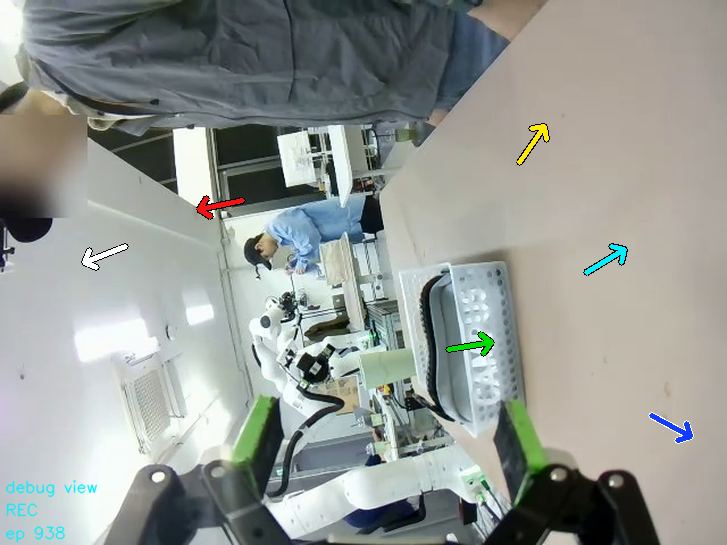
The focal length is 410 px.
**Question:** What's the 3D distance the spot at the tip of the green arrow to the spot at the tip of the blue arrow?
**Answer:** Around 271 millimeters.

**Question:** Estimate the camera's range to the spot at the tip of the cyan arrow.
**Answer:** Around 259 millimeters.

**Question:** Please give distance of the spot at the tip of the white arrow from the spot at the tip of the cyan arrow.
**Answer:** Around 2631 millimeters.

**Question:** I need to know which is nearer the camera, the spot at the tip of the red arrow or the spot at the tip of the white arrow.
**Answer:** The spot at the tip of the white arrow.

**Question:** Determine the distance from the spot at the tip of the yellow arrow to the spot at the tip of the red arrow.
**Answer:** Around 4589 millimeters.

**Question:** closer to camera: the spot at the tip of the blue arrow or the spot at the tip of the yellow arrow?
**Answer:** The spot at the tip of the blue arrow.

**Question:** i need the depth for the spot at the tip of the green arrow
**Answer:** Around 458 millimeters.

